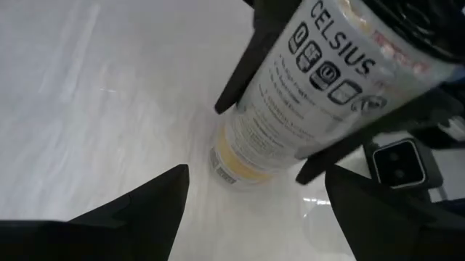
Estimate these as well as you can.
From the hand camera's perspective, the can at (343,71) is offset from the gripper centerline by 48 millimetres up.
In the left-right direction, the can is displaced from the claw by 27 millimetres right.
